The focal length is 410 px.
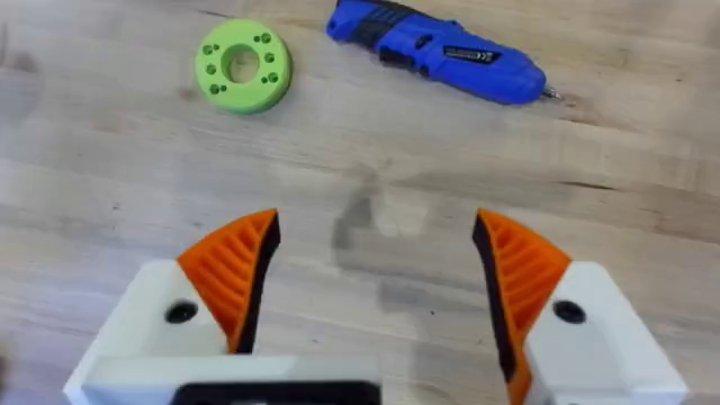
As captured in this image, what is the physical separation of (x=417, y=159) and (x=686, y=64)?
27.3 centimetres

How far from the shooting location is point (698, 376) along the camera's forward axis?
15.76 inches

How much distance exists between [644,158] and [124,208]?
52.2 centimetres

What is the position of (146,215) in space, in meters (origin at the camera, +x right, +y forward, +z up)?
(-0.224, 0.422, -0.019)

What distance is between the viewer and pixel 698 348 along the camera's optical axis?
1.311 ft

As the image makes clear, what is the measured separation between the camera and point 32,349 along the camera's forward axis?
0.431m

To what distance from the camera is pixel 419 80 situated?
40.8 centimetres

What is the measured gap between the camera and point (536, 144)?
404mm

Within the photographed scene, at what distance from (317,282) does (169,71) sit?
0.263 meters

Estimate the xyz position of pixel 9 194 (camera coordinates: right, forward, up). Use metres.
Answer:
(-0.372, 0.430, 0.003)

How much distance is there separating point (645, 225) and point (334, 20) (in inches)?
14.05

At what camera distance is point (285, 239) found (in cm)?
41.7

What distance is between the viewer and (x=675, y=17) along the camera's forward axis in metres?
0.395

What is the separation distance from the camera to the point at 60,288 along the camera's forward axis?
16.86 inches

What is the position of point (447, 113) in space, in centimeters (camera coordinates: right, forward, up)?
(8.1, 40.7, 8.3)

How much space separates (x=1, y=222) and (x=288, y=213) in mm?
304

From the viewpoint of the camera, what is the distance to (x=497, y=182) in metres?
0.406

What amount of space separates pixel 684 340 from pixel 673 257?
0.082 metres
